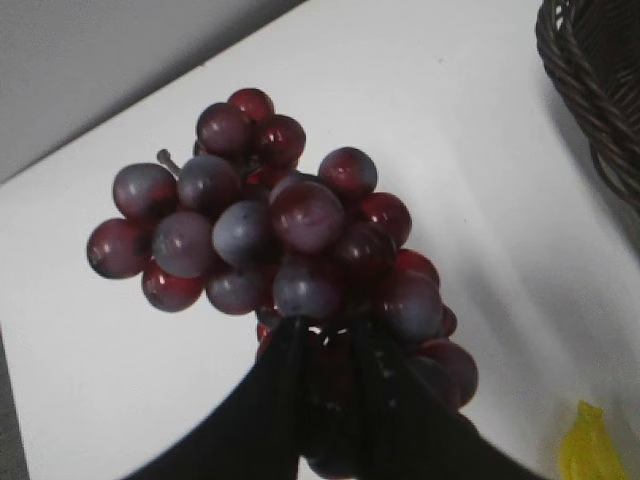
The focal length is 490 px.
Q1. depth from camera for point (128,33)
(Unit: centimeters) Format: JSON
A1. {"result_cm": 38.3}

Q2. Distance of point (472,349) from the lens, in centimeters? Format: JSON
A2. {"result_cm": 31.8}

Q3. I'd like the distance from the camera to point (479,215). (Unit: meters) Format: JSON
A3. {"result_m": 0.328}

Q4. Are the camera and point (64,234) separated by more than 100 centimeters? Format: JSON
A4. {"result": false}

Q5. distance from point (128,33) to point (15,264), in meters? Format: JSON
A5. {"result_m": 0.245}

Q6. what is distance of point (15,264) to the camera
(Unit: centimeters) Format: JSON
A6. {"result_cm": 46.5}

